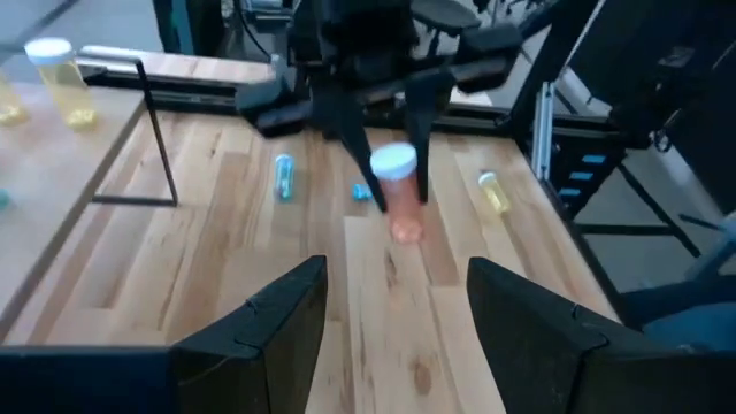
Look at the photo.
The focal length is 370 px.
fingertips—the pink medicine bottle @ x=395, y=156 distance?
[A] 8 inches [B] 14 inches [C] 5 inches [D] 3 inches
C
